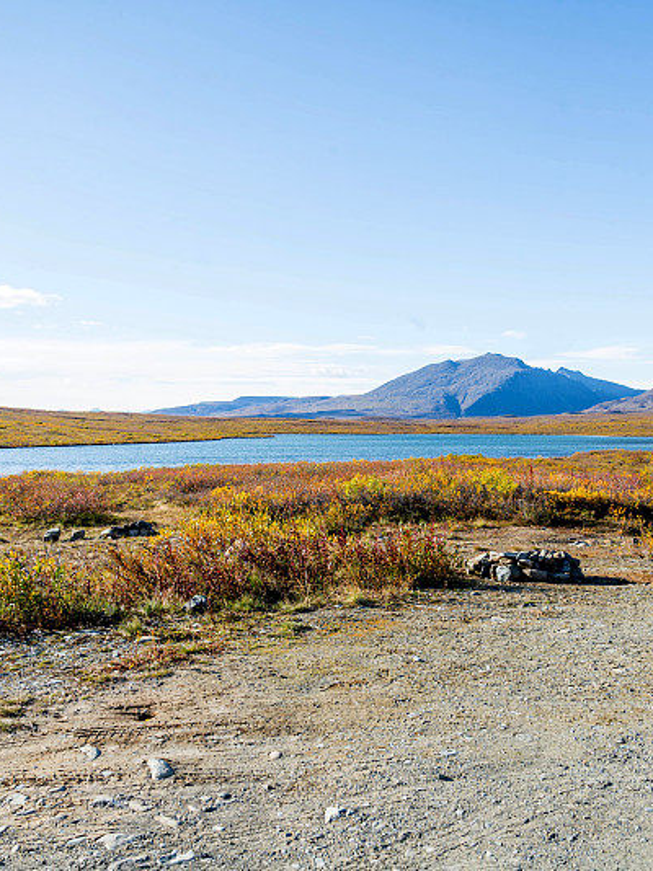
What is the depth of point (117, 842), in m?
4.086
